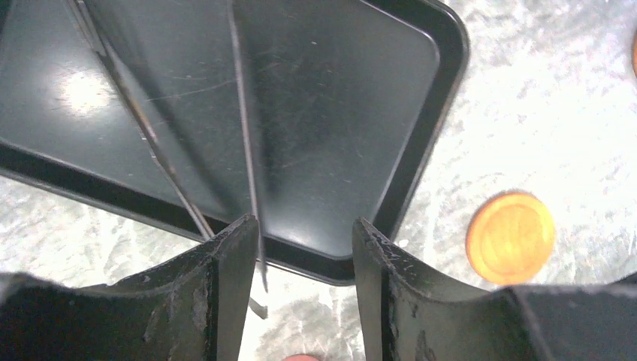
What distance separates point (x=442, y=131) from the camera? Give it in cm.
28.9
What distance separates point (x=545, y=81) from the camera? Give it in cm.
29.6
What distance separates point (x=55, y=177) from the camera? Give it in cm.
23.6
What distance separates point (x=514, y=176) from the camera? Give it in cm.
30.5
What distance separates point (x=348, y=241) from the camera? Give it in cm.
29.0
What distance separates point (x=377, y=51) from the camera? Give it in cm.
27.0
